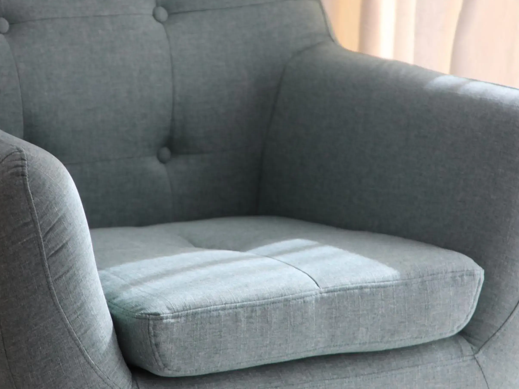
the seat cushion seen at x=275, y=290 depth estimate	1659 mm
